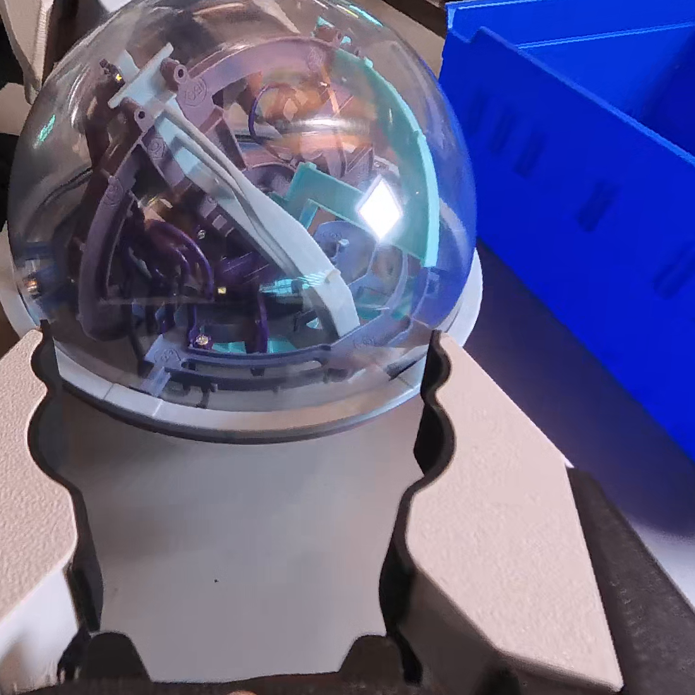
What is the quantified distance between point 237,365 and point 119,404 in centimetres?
3.3

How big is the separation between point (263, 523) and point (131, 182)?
5.40 inches

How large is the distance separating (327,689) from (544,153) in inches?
10.85

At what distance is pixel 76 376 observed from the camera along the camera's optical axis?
0.12 meters

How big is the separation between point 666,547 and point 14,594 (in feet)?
0.79

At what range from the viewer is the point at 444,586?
69 millimetres

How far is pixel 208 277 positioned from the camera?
0.12 m

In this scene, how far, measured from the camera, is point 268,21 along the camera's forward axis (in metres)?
0.13

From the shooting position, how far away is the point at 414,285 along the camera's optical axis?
14.0cm

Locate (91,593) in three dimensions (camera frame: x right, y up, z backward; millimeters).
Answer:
(-38, -37, -68)

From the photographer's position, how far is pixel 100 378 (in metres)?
0.13

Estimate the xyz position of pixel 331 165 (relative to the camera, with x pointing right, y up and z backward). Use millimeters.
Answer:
(-5, 44, -128)

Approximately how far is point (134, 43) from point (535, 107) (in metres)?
0.21

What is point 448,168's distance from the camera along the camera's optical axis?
146 millimetres

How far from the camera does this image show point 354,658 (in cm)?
5.9

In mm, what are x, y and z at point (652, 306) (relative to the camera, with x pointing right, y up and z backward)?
(126, 17, -250)

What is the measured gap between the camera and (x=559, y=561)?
0.08 metres
